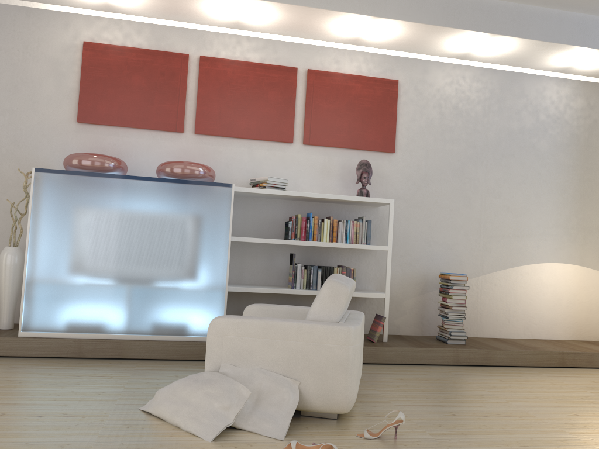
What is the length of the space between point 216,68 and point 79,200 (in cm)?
193

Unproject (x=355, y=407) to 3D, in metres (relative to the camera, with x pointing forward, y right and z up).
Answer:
(3.38, 0.37, -1.20)

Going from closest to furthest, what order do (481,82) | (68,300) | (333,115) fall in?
(68,300) → (333,115) → (481,82)

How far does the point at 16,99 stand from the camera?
4929 millimetres

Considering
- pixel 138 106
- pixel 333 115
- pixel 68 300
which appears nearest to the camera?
pixel 68 300

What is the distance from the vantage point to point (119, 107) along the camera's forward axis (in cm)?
507

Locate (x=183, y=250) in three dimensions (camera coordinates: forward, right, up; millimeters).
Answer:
(4500, -1007, -226)

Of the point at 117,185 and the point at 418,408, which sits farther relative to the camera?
the point at 117,185

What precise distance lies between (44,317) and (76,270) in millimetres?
452

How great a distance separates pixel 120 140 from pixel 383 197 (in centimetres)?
276

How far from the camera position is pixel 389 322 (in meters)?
5.53

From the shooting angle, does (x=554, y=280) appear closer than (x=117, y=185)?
No

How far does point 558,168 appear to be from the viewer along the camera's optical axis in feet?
19.6

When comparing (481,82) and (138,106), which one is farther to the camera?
(481,82)

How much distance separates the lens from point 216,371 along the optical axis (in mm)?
3128

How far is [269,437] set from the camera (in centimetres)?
276

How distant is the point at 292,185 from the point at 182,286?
5.29 feet

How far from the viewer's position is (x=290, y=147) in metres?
5.40

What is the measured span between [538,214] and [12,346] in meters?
5.43

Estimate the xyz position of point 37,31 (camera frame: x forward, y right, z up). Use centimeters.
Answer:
(499, -252, 185)

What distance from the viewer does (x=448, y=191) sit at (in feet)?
18.7

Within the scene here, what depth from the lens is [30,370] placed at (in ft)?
12.5

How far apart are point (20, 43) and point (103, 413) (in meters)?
3.76
